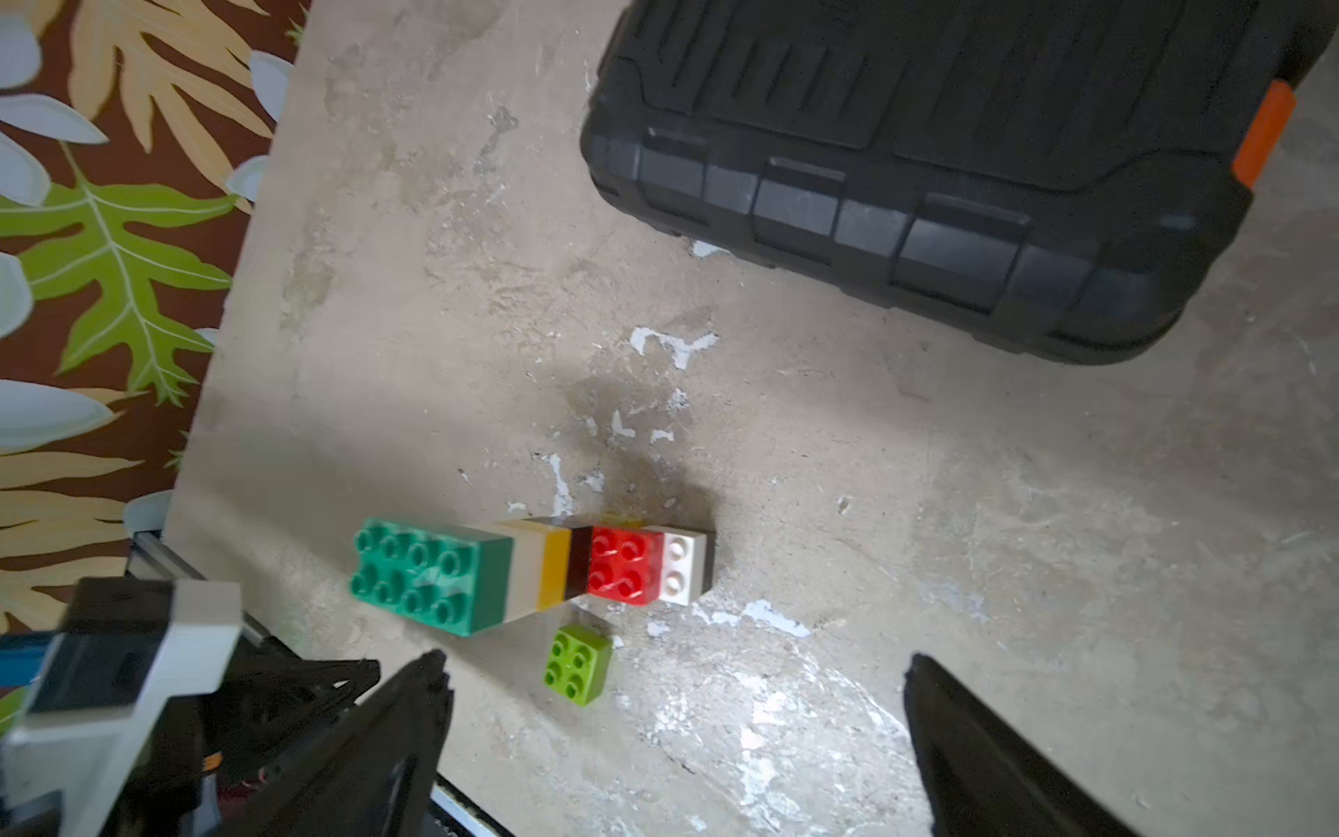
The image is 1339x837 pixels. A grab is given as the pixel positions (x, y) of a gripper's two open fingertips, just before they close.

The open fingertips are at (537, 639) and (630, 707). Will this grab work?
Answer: Yes

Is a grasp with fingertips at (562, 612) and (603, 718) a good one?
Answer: No

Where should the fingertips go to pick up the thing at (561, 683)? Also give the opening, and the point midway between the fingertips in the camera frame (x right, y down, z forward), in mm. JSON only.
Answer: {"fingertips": [[549, 642], [619, 678]], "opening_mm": 53, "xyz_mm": [-51, 141, 292]}

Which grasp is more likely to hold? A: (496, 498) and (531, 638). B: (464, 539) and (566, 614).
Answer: A

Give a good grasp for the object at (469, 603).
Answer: [[504, 647], [520, 503]]

